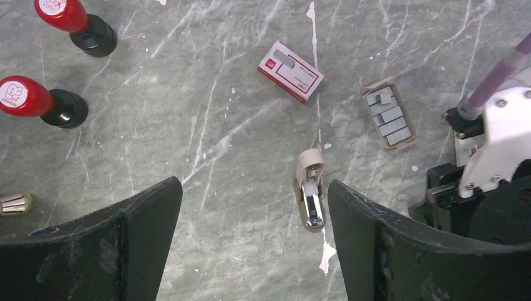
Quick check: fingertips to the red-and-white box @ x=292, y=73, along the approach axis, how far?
7.2 in ahead.
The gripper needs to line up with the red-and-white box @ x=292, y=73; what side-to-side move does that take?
It's 1.4 in right.
